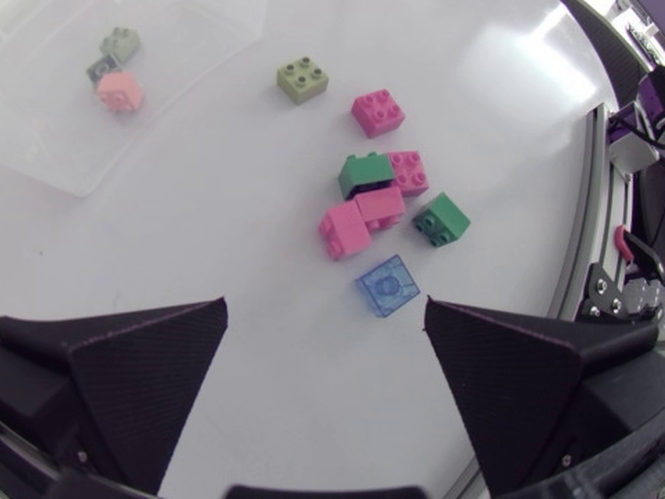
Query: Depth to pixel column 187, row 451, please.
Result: Roughly 181 mm.
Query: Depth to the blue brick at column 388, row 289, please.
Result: Roughly 204 mm.
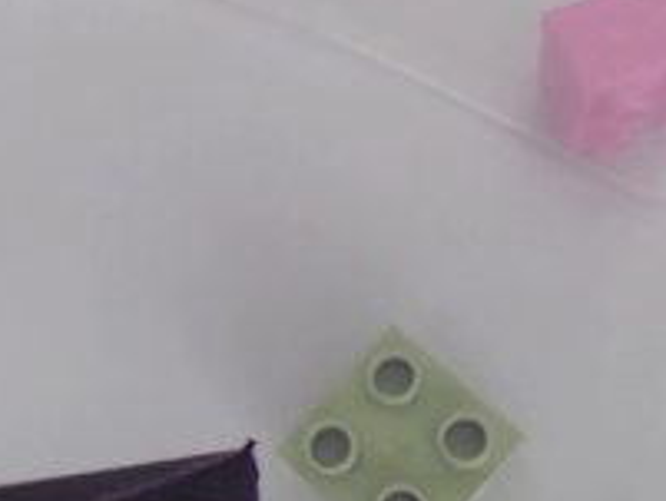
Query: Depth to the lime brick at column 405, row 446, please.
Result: Roughly 124 mm.
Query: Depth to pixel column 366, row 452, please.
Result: Roughly 126 mm.
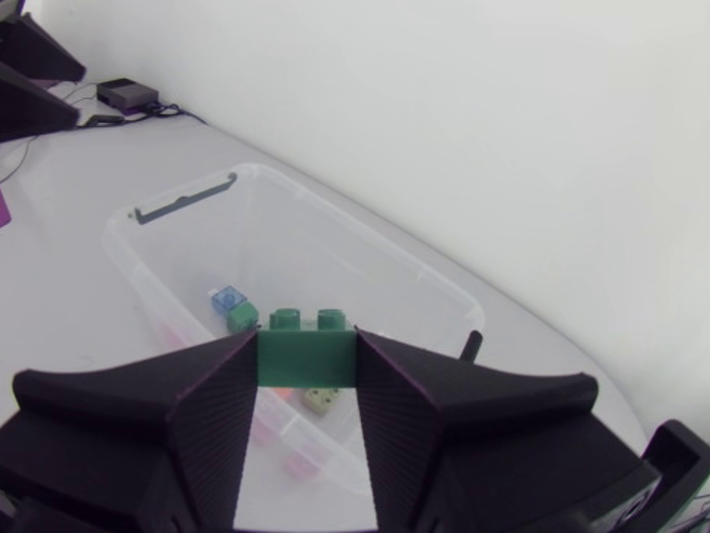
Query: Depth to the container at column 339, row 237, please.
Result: Roughly 321 mm.
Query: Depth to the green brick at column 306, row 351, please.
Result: Roughly 102 mm.
